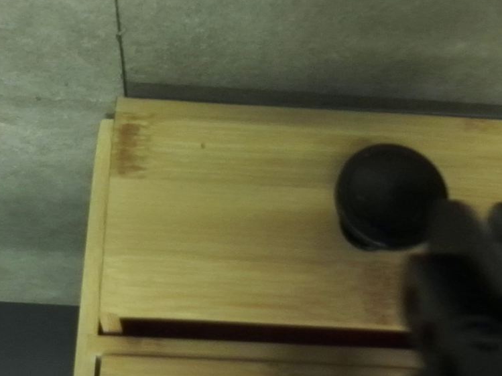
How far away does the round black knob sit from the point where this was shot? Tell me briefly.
Roughly 0.202 m from the viewpoint.
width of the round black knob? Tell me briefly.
That'd be about 0.031 m.
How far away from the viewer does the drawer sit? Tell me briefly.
Roughly 0.219 m from the viewpoint.
